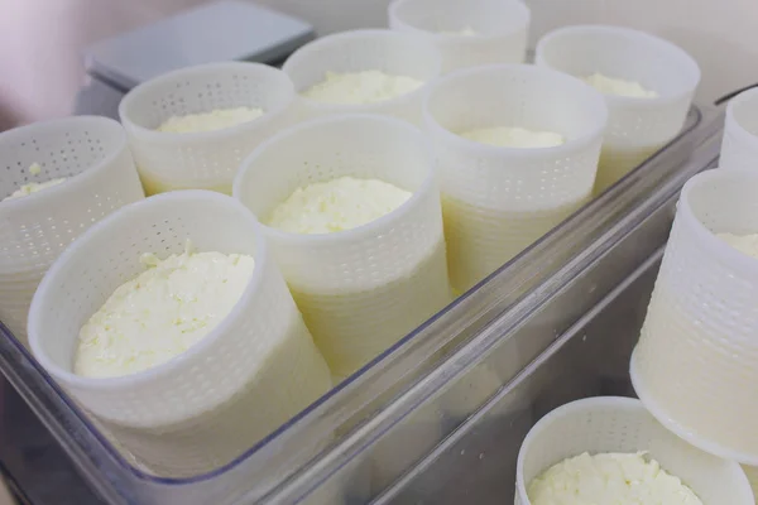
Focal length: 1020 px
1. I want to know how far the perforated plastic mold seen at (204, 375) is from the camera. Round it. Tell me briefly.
Looks like 0.40 meters.
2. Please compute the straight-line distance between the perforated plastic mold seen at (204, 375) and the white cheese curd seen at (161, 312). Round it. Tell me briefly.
Estimated: 0.05 meters.
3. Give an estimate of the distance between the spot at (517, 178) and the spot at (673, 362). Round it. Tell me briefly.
Around 0.11 meters, point to point.
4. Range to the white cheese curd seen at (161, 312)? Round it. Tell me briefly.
I'd say 0.44 meters.
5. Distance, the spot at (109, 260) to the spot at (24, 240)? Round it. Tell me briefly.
They're about 0.05 meters apart.
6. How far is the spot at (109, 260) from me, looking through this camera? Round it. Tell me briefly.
It's 0.46 meters away.
